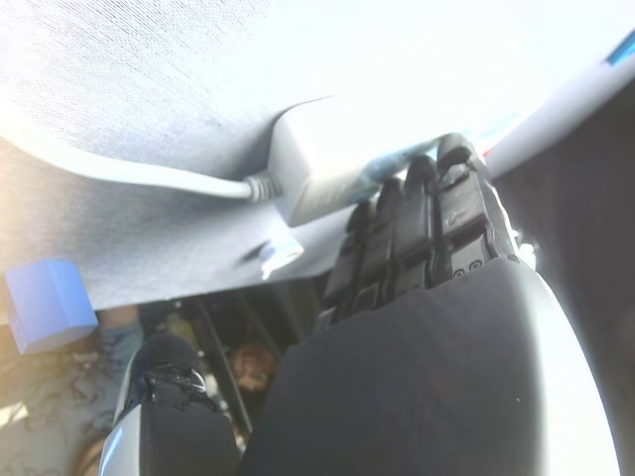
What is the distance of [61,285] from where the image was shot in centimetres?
15.4

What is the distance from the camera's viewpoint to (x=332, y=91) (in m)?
0.143
